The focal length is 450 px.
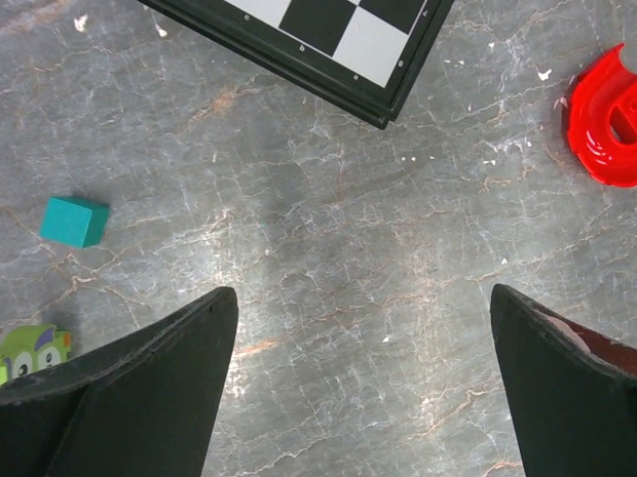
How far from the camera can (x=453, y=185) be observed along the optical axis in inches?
12.40

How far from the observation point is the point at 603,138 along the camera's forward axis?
300mm

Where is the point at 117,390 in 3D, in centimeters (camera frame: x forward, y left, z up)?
(8.1, 3.5, -2.7)

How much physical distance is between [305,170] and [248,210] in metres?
0.05

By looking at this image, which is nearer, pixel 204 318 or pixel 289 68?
pixel 204 318

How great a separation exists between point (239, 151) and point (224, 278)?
87 millimetres

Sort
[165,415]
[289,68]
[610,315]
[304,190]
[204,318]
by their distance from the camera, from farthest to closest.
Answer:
[610,315], [304,190], [289,68], [204,318], [165,415]

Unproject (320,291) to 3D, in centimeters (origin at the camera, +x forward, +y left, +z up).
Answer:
(31.7, -0.2, -3.8)

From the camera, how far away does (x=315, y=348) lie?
0.32 meters

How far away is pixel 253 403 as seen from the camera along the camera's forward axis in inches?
12.63

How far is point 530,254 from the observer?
1.059ft

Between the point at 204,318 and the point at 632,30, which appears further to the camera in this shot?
the point at 632,30

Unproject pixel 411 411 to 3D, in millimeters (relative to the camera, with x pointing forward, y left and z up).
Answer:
(328, -70, -131)

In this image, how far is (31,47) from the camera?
0.29 meters

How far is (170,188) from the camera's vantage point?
30.5cm

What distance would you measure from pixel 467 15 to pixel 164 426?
319mm

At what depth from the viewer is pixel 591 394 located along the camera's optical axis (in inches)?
3.02

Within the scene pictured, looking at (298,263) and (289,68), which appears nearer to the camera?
(289,68)

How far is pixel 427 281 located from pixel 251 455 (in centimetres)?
17.9

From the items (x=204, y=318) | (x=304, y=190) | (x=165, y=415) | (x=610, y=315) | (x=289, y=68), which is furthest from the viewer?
(x=610, y=315)

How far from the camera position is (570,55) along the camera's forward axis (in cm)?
31.1

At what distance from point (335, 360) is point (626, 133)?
275 mm

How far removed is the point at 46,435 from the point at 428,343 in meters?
0.29
